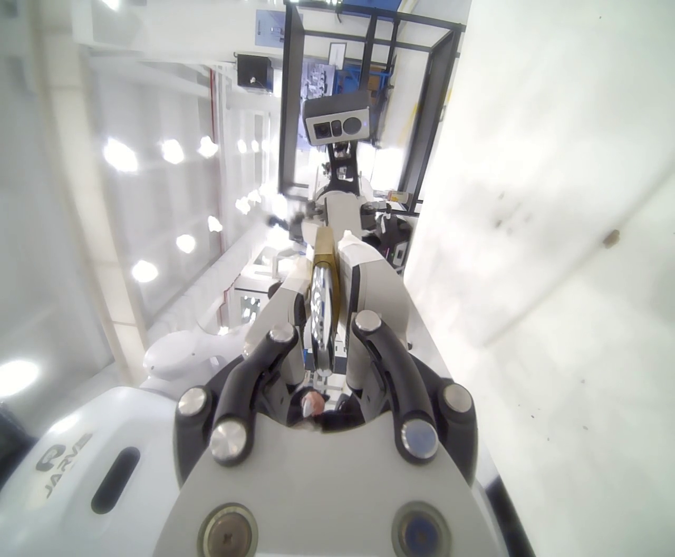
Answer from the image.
**Question:** Need the closer of the spot at (77, 106) and the spot at (241, 76) to the camera.
**Answer:** the spot at (77, 106)

**Question:** Determine whether the spot at (488, 270) is positioned farther from the camera than the spot at (114, 335).
**Answer:** nope

**Question:** Depth estimate for the spot at (84, 338), please.
**Answer:** 3.03m

